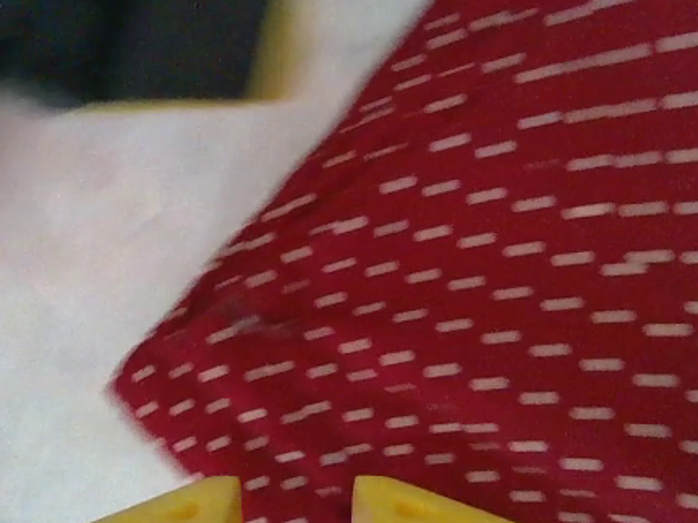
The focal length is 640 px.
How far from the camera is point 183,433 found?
20.6 centimetres

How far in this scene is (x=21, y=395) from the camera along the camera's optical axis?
26.4 cm

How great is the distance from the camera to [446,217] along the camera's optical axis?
203 mm

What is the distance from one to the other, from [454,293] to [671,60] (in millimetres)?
91

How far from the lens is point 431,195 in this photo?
205 millimetres

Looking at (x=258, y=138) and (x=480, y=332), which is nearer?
(x=480, y=332)

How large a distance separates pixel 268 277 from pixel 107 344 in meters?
0.09

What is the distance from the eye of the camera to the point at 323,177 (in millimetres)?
217

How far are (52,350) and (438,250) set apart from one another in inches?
6.72

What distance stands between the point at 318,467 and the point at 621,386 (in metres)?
0.09

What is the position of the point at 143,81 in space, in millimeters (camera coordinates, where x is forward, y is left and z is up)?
(124, 41, 36)

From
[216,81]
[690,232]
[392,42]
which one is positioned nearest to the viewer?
[216,81]

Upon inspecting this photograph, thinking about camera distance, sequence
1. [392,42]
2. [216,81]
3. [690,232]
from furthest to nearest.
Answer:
[392,42] > [690,232] > [216,81]

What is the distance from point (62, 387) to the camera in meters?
0.26

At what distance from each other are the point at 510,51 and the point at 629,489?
0.434ft

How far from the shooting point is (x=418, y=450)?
0.19 meters

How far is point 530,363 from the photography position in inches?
7.34

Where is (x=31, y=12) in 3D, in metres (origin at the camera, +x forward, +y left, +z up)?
(0.109, 0.057, 0.045)

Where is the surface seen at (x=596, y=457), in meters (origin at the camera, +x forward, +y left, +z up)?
(0.175, -0.066, -0.052)

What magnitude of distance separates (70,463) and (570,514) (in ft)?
0.62

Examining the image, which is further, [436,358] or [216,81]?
[436,358]

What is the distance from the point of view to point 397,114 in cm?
21.3
